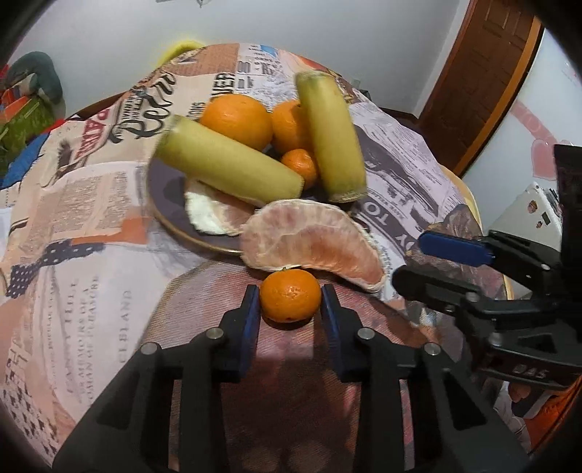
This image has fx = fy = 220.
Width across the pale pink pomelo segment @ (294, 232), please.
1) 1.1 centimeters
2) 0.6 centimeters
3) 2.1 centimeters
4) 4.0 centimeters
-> 4
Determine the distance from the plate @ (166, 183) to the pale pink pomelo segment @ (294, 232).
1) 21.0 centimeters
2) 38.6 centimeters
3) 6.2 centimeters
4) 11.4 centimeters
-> 4
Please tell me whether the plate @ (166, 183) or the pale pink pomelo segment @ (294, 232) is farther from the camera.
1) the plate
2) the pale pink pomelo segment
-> 1
